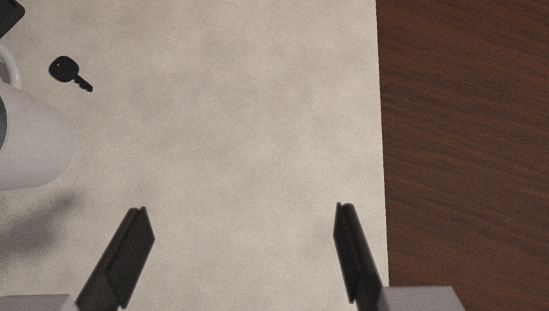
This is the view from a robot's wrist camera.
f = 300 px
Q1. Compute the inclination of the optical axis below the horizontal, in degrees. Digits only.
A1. 82

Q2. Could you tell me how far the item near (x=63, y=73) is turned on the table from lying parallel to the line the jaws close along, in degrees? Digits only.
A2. 40

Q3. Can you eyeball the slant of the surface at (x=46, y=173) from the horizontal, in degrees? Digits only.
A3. 86

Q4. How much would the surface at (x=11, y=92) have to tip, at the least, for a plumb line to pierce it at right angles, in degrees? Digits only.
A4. 89

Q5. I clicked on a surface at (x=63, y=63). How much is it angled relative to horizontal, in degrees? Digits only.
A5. 0

